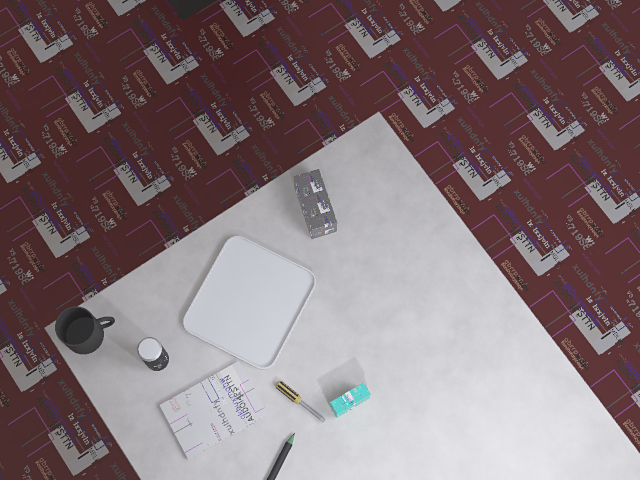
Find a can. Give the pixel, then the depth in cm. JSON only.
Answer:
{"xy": [153, 354], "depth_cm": 234.4}

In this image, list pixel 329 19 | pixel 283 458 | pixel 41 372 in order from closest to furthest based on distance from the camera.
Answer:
pixel 283 458 < pixel 41 372 < pixel 329 19

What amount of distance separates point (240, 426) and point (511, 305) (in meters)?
0.675

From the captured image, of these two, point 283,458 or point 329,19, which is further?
point 329,19

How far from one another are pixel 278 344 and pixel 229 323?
0.400ft

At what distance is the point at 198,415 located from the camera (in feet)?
7.975

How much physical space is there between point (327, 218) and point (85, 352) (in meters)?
0.621

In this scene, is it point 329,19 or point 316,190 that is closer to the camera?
point 316,190

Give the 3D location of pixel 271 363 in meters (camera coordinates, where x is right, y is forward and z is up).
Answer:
(-0.109, 2.472, -0.278)

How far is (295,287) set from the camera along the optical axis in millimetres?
2522

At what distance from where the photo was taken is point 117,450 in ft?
10.335

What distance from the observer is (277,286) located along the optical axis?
252.3 cm

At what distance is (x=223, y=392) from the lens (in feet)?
8.023

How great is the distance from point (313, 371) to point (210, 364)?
23.3 cm

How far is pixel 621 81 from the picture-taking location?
3484 mm

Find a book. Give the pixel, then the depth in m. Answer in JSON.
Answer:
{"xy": [213, 410], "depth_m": 2.434}

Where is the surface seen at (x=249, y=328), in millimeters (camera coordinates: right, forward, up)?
(-160, 2495, -201)

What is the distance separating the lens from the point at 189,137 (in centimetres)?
342.2

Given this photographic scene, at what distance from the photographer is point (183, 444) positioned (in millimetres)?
2413
